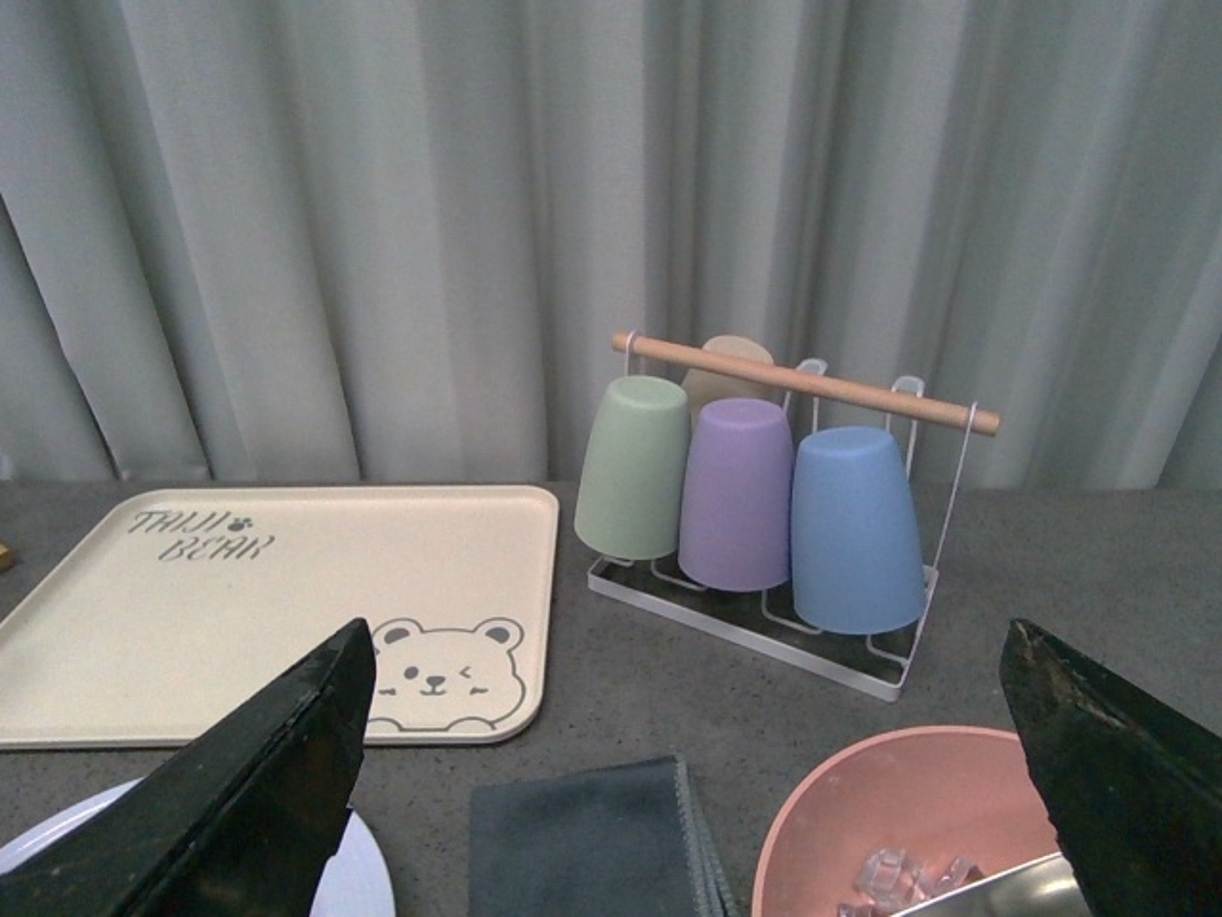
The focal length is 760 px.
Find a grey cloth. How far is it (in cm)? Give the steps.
Pixel: (608, 841)
Endpoints: (472, 836), (711, 836)
Size in pixels = 711 - 472 = 239 px
Physical size: about 12.1 cm
Depth = focal length * physical size / size in pixels = 760 * 12.1 / 239 = 38.5 cm
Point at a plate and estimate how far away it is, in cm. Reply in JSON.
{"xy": [354, 889], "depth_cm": 34.3}
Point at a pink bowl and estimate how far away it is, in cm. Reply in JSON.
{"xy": [944, 793], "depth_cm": 34.0}
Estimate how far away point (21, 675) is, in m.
0.500
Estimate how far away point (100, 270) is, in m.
0.596
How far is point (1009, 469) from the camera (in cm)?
69.7
